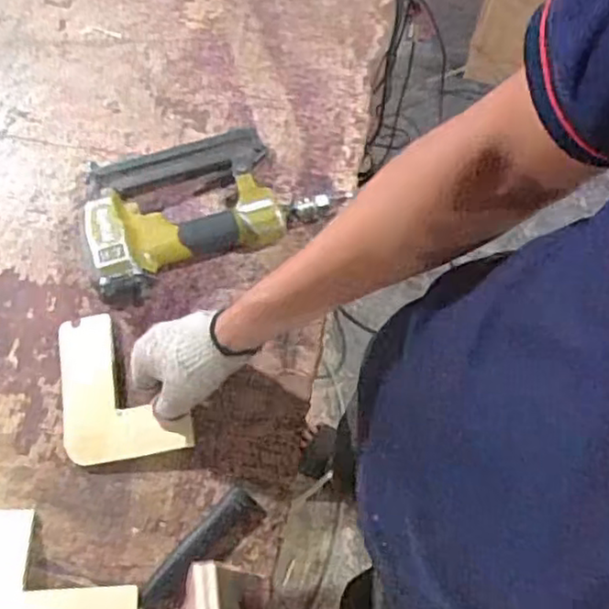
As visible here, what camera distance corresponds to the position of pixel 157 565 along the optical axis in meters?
0.586

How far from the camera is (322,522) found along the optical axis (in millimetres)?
1287

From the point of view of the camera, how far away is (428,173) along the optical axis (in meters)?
0.437

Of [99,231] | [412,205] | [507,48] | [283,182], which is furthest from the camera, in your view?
[507,48]

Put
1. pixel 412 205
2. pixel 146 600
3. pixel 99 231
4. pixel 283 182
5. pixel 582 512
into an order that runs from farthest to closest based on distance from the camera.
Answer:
pixel 283 182, pixel 99 231, pixel 146 600, pixel 412 205, pixel 582 512

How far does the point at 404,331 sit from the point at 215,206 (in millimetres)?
281

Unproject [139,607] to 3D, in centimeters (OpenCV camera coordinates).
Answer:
(-14.4, 26.4, 56.7)

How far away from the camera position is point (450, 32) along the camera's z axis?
167.0 cm

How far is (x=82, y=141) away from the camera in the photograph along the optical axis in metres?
0.727

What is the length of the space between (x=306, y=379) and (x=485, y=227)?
0.860ft

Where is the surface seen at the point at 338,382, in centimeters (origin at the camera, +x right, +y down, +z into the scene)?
(7.1, 16.4, 137.9)

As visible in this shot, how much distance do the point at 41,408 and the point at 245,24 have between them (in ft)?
1.562

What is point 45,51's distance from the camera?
0.759 metres

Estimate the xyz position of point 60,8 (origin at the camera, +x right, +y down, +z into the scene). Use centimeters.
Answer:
(-28.8, -34.9, 77.5)

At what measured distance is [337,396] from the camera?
4.488 ft

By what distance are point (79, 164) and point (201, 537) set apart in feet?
1.361

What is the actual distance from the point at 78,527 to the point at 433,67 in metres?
1.317

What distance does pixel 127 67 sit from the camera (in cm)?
75.4

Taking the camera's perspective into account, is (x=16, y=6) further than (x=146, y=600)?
Yes

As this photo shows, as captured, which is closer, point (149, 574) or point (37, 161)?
point (149, 574)

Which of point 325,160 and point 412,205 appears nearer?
point 412,205

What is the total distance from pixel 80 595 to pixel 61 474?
11.1 cm

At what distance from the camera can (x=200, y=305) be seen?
671mm
